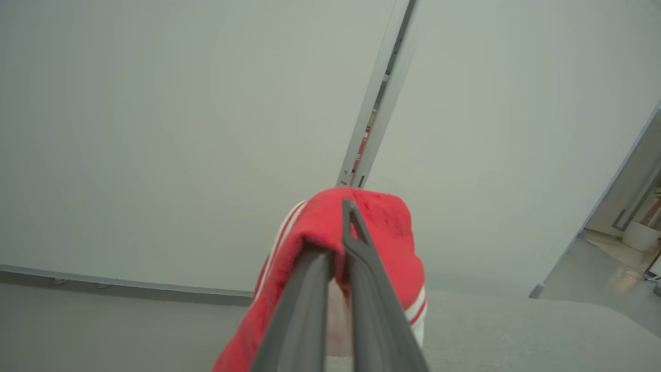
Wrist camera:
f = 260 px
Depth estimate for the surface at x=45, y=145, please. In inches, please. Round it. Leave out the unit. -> 20
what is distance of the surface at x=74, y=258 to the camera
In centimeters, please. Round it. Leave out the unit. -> 60
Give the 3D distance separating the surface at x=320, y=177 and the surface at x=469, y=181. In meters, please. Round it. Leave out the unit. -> 0.45
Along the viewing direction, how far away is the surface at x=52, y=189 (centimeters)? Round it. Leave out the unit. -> 53
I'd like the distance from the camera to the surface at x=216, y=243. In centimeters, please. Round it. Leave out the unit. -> 67
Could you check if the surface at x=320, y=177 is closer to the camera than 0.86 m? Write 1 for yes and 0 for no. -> 1
